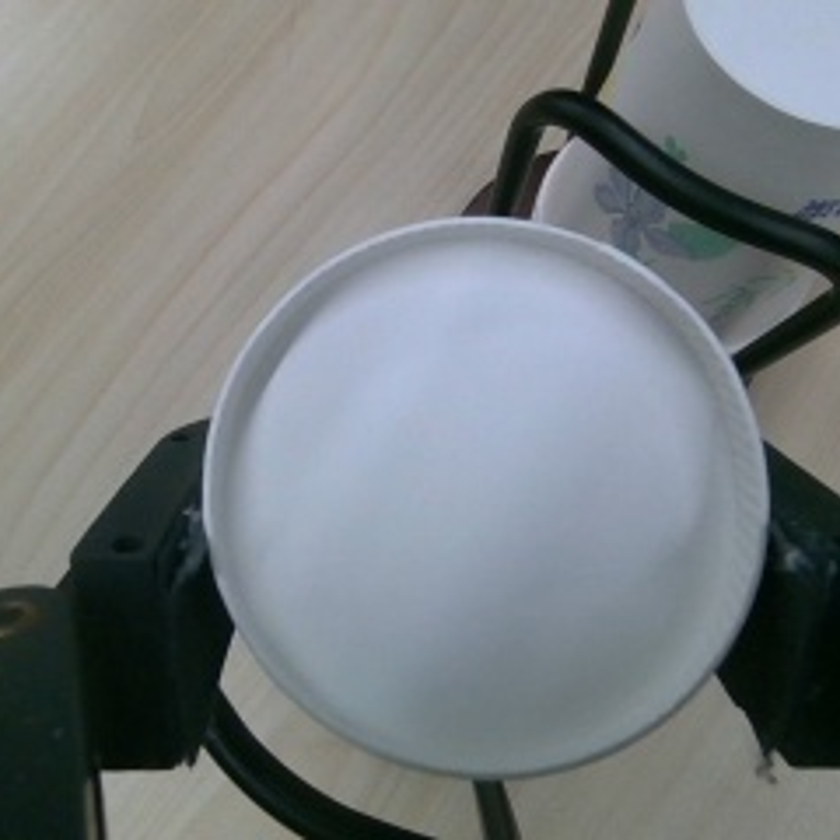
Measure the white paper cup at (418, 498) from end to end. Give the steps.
True size ≈ 5.7 cm
Opposite edges: (204, 498), (764, 498)
Size in the image = 764 - 204 = 560 px
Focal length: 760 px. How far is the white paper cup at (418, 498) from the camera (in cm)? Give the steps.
Distance = focal length * true size / size in the image = 760 * 5.7 / 560 = 7.7 cm
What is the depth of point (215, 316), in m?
0.258
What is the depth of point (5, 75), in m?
0.281
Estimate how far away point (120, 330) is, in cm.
25.7
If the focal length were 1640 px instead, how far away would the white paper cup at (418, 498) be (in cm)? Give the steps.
Distance = focal length * true size / size in the image = 1640 * 5.7 / 560 = 16.7 cm
